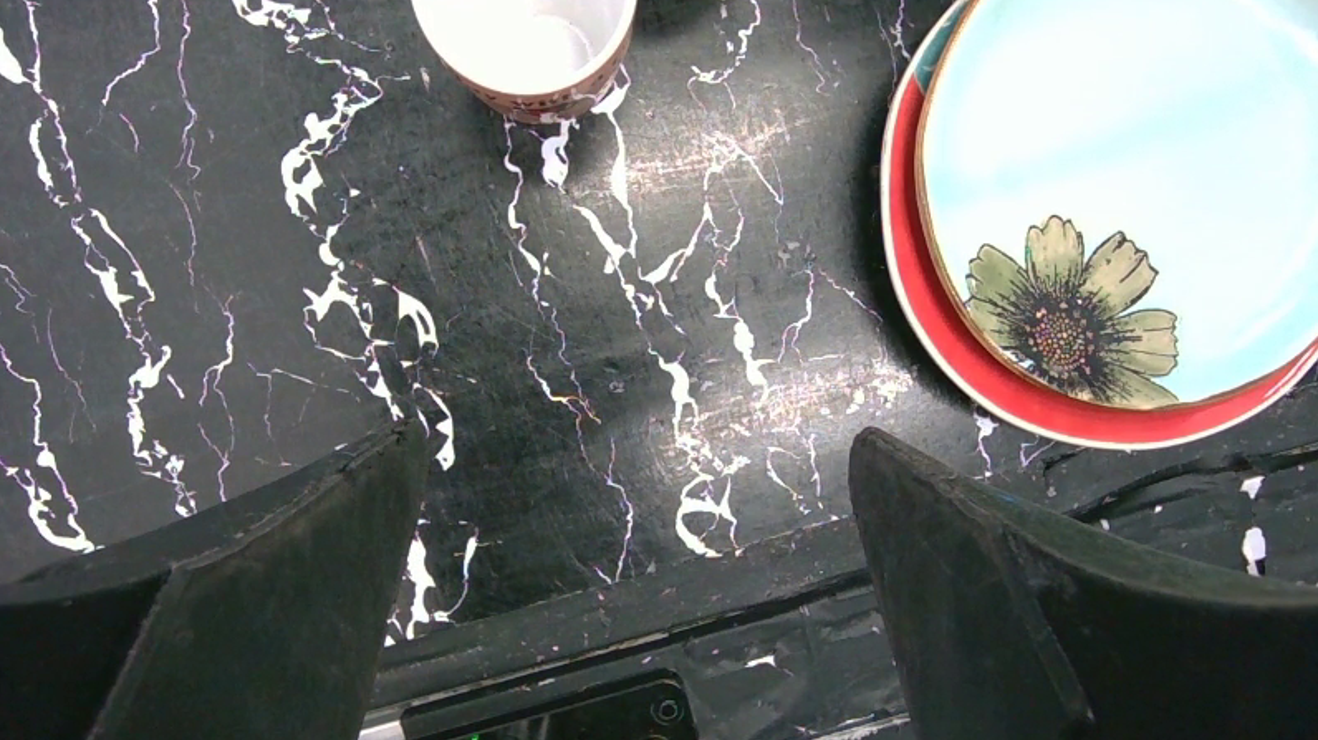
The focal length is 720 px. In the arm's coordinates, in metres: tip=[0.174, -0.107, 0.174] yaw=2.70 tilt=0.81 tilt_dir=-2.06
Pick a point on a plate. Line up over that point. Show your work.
Plate: pixel (1140, 141)
Spot straight below the gripper: (618, 372)
Error right in the picture ~ 0.217 m
Error up in the picture ~ 0.098 m
Picture right, in the arm's axes = (cos(yaw), sin(yaw)) = (cos(2.70), sin(2.70)) = (-0.904, 0.427)
Picture up, in the arm's axes = (-sin(yaw), cos(yaw)) = (-0.427, -0.904)
Move = error right * picture right + error up * picture up = 0.217 * (-0.904, 0.427) + 0.098 * (-0.427, -0.904) = (-0.238, 0.004) m
New position = tip + move = (0.174, -0.107) + (-0.238, 0.004) = (-0.064, -0.103) m
Distance to move = sqrt((-0.238)**2 + 0.004**2) = 0.238 m
Lined up before moving (within 0.02 m)? 0.238 >= 0.02, so no
